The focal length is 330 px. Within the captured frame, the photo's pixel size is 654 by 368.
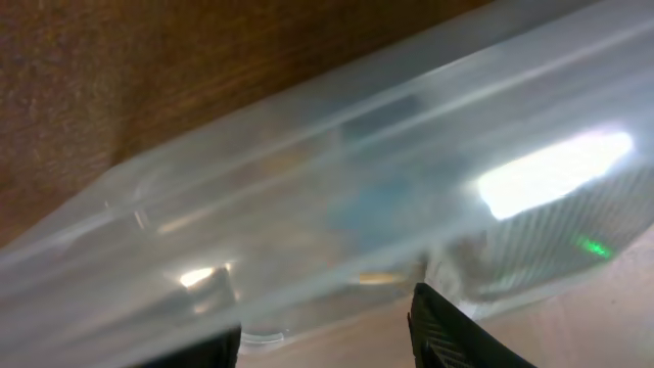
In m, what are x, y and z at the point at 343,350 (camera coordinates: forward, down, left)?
(0.175, 0.088, -0.009)

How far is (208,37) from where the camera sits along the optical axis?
10.4 centimetres

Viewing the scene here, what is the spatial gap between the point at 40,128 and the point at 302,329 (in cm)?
13.5

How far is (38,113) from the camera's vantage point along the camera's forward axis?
0.108m

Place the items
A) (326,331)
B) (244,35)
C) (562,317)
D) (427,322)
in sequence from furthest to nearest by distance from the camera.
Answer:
1. (562,317)
2. (326,331)
3. (244,35)
4. (427,322)

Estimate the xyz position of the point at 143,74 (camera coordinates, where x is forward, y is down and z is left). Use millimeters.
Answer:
(106, -36, 59)

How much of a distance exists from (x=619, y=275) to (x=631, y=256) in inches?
0.50

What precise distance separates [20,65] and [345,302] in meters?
0.150

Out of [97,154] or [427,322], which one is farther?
[97,154]

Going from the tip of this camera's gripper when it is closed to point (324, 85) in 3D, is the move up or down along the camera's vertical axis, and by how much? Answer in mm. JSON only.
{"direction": "up", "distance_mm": 68}

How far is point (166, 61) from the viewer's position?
0.106 m

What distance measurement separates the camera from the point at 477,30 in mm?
114

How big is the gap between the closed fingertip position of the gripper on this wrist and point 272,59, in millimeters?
78

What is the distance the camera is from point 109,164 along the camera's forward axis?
0.385 ft

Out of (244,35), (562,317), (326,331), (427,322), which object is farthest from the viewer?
(562,317)

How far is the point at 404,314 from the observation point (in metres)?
0.169

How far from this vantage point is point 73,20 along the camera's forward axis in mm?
98

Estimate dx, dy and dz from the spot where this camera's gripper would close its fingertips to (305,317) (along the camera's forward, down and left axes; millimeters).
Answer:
(65, 30, 10)

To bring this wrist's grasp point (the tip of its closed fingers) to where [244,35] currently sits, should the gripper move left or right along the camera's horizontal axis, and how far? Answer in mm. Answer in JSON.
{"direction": "left", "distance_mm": 25}

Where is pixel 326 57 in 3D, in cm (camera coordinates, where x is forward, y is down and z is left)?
(11.1, -4.3, 0.0)

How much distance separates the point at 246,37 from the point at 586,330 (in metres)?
0.242

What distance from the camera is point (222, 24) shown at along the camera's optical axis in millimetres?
103

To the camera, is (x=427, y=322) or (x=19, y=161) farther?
(x=19, y=161)

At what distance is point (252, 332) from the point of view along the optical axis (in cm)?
16.1

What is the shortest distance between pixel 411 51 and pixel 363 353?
15.1cm

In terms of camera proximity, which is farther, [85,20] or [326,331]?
[326,331]

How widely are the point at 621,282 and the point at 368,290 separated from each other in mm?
146
